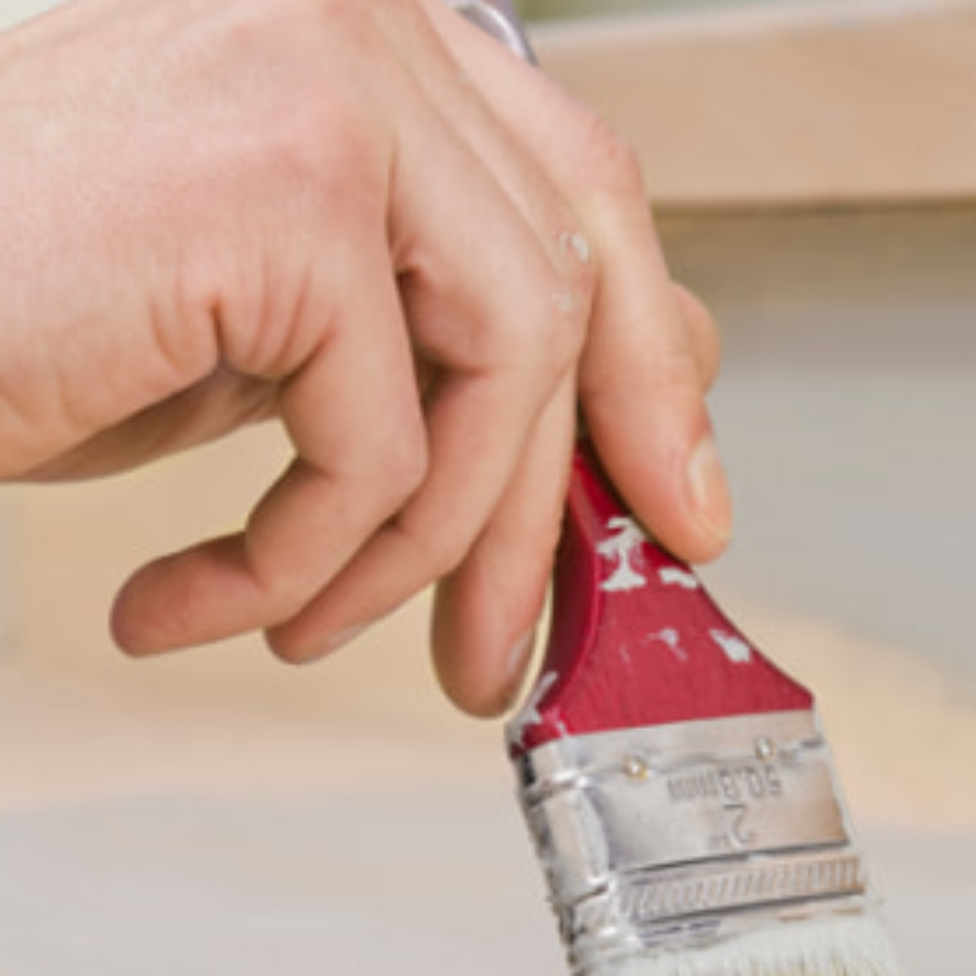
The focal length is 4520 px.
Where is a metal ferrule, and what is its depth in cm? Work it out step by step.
Location: (687, 830)
Opposite edges: (536, 844), (844, 820)
Size in pixels = √((844 − 536)² + (844 − 820)²) = 309 px
True size ≈ 4.9 cm
Depth = focal length × true size / size in pixels = 4520 × 4.9 / 309 = 71.7 cm
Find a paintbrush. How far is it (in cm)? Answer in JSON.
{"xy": [704, 837], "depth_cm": 71.6}
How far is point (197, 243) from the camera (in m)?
0.698
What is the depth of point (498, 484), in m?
0.736
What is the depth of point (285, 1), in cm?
70.7
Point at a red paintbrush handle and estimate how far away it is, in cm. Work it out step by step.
Location: (634, 634)
Opposite edges: (561, 533), (708, 715)
Size in pixels = √((708 − 561)² + (715 − 533)²) = 234 px
True size ≈ 3.8 cm
Depth = focal length × true size / size in pixels = 4520 × 3.8 / 234 = 73.4 cm
